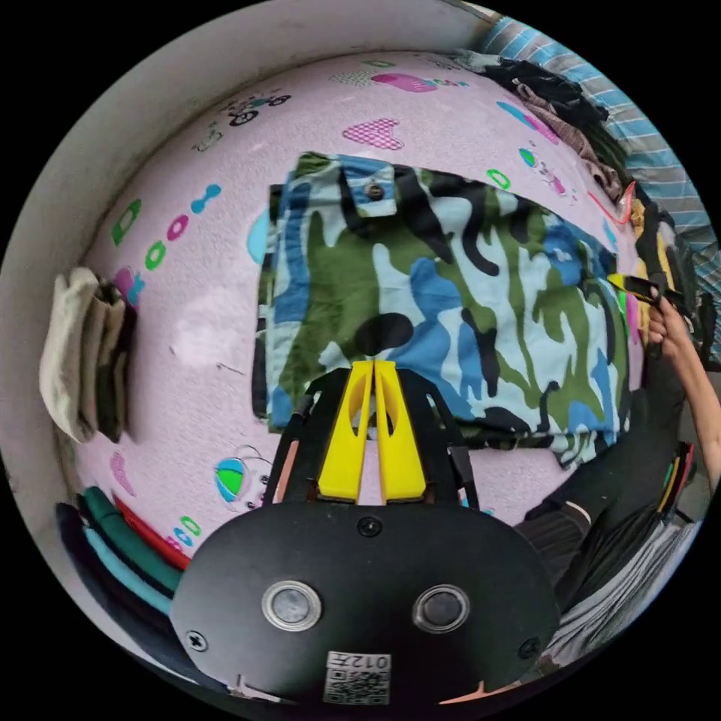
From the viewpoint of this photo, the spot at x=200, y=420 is 207 millimetres away.
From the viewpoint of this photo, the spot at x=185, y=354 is 201 millimetres away.
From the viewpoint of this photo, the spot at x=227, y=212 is 192 millimetres away.
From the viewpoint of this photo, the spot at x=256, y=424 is 210 millimetres away.
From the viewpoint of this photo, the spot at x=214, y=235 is 193 millimetres away.
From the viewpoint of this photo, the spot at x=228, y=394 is 207 millimetres away.
